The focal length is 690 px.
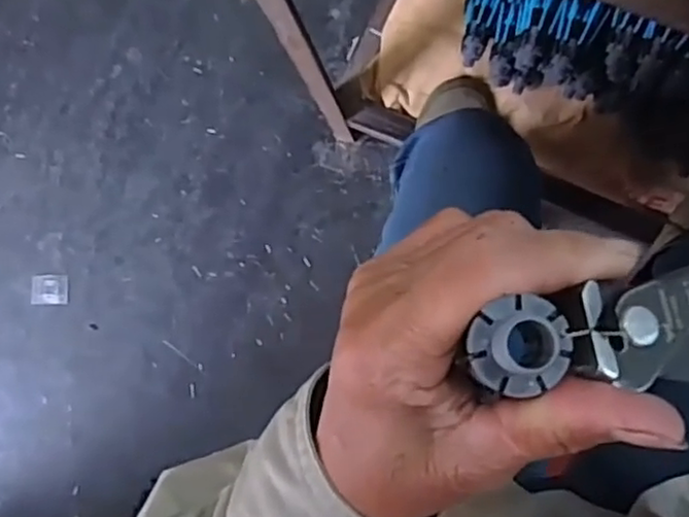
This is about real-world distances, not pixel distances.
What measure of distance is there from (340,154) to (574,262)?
0.89 m

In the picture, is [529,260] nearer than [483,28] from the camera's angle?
Yes

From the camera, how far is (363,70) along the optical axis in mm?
909

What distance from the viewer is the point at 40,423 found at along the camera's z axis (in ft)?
3.53

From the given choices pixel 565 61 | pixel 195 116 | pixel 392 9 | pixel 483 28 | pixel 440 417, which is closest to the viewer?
pixel 440 417

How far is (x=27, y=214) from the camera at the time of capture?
3.521 ft

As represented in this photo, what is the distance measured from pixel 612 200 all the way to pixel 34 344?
874 mm

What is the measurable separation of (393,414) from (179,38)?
1006 millimetres

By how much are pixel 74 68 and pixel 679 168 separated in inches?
34.79

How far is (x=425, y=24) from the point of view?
85.7 centimetres

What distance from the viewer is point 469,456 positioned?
0.18m

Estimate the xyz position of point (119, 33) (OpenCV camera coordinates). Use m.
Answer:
(-0.345, -0.347, 1.078)

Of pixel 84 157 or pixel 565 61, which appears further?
pixel 84 157

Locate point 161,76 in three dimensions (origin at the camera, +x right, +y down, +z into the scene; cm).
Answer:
(-28.0, -27.9, 106.9)

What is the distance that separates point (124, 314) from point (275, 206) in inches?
11.26

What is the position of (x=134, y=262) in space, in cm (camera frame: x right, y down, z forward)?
(-31.9, 0.6, 106.2)

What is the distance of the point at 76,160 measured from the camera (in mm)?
1067

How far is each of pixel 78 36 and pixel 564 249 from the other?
108.2 centimetres

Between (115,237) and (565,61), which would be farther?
(115,237)

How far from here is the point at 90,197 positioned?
1064 mm

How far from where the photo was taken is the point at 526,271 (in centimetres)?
16.6

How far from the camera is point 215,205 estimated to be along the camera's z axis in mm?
1056

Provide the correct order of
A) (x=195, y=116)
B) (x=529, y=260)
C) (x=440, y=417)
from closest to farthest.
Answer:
(x=529, y=260) < (x=440, y=417) < (x=195, y=116)
